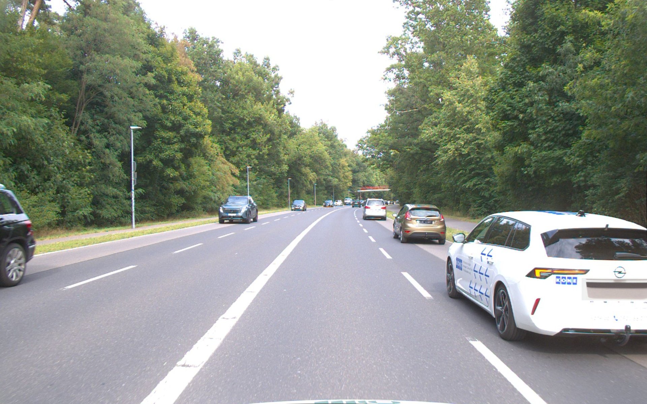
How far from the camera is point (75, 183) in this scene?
27.5 metres

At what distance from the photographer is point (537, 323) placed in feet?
17.5

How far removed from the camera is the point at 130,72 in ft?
99.6

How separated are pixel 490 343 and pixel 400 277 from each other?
16.7ft

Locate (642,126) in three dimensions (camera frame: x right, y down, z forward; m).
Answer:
(10.49, -2.30, 18.21)

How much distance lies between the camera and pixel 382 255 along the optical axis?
15831mm

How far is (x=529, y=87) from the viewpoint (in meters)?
25.5

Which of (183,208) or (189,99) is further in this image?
(183,208)

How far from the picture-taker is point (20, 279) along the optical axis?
30.0ft

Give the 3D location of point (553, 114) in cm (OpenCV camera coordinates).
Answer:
(1029, -366, 2488)

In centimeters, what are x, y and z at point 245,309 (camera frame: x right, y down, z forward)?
(-119, 151, 774)

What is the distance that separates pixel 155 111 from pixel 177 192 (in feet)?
45.2

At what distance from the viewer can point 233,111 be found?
233 feet

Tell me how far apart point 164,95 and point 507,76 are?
2307cm

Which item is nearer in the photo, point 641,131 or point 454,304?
point 454,304

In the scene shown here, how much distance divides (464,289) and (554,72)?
1888 centimetres

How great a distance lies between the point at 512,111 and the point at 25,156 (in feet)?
78.9

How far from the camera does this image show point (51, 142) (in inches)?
1025

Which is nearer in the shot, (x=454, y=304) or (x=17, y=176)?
(x=454, y=304)

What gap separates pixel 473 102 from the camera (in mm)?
42868

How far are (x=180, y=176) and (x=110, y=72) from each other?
18.1 m

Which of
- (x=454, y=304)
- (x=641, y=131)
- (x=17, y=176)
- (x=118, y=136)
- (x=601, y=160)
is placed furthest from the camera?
(x=118, y=136)

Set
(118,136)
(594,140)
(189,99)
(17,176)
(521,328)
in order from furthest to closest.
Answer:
(189,99) → (118,136) → (17,176) → (594,140) → (521,328)
